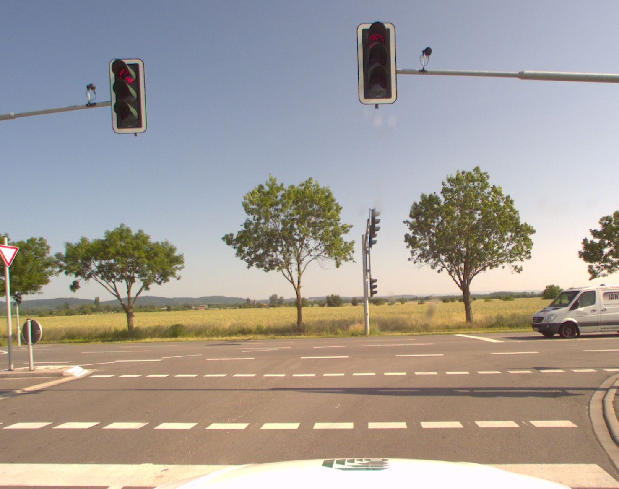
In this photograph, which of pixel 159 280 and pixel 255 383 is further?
pixel 159 280

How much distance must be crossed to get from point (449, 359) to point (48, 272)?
1610 inches

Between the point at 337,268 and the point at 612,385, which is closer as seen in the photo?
the point at 612,385

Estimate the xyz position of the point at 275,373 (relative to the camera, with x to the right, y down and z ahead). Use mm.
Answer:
(-773, 3022, 9496)

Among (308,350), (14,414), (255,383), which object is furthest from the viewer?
(308,350)

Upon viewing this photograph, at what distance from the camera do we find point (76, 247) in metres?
33.7

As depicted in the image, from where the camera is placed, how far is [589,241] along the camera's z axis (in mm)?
32795

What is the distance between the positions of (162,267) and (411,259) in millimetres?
21227

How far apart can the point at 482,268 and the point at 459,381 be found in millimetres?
32161

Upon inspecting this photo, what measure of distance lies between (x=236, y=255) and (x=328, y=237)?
24.4ft

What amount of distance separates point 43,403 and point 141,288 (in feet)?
103

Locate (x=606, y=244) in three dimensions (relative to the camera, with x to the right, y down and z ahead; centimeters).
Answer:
(2512, -9, 3227)

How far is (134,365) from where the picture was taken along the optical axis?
11987 millimetres

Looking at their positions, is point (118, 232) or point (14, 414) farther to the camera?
point (118, 232)

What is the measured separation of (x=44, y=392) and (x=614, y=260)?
124 feet

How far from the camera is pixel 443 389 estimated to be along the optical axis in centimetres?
675

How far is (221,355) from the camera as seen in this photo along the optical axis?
13989 millimetres

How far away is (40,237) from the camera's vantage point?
41414 mm

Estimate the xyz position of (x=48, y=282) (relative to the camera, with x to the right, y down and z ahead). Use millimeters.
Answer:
(-24062, 3712, 40539)

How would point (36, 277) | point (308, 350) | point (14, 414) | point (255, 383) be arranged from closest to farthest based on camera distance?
point (14, 414), point (255, 383), point (308, 350), point (36, 277)

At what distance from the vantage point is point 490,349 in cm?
1311

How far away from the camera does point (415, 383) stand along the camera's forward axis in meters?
7.53

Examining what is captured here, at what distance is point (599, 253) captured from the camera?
32.5 m
